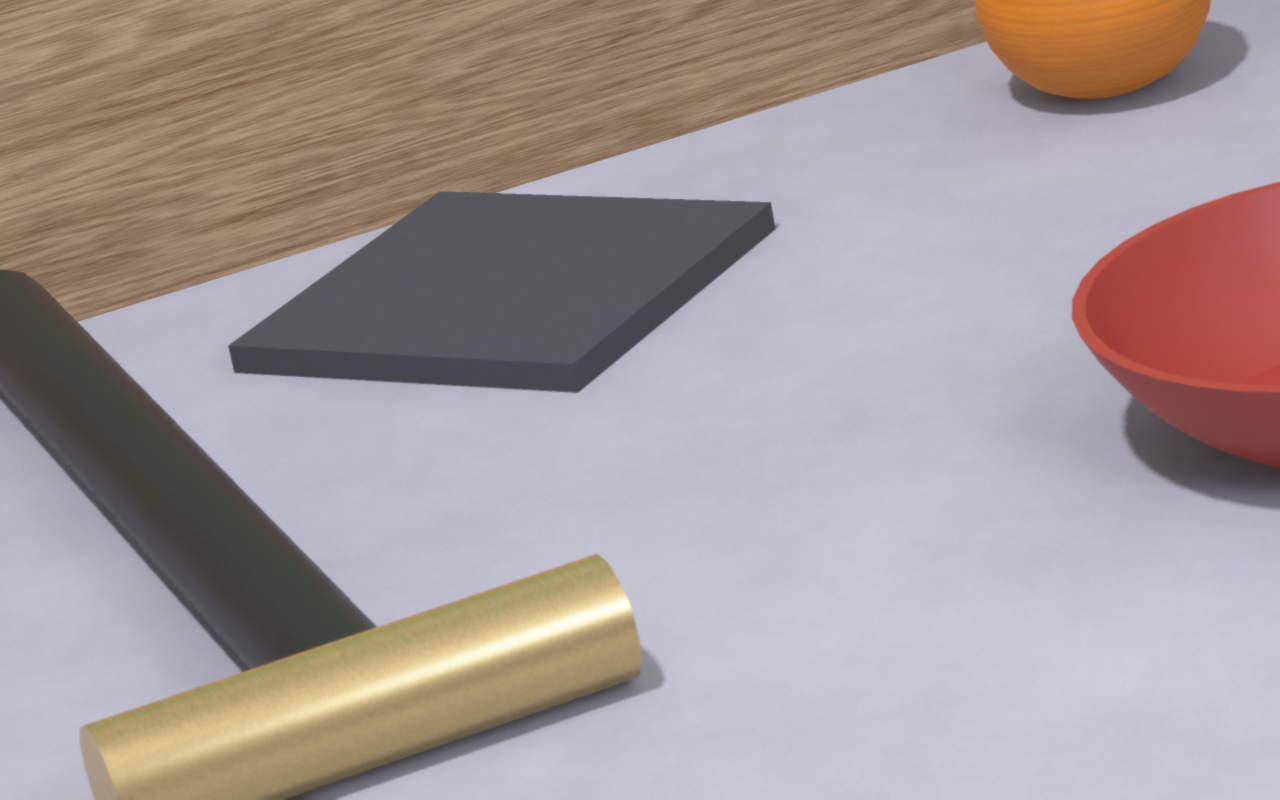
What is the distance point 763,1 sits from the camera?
1652mm

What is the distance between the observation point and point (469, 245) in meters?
1.201

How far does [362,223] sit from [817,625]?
0.663 metres

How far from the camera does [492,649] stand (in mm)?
947

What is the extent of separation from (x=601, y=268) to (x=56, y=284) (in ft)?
1.492

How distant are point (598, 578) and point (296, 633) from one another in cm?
6.2

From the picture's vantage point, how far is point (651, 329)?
3.755 ft

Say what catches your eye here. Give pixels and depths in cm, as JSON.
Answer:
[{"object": "tile", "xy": [504, 290], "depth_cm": 116.7}]

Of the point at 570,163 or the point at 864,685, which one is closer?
the point at 864,685

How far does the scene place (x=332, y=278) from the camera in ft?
3.925

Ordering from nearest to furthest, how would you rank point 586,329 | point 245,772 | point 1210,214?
point 245,772, point 1210,214, point 586,329

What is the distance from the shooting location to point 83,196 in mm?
1579

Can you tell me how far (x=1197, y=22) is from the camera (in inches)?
48.16

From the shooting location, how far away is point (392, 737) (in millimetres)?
943

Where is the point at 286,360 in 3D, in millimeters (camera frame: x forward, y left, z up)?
(1158, 86, 10)

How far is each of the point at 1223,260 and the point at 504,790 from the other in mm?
227

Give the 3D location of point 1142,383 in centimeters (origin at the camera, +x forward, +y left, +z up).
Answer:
(98.7, -10.4, 0.3)

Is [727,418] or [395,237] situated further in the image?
[395,237]
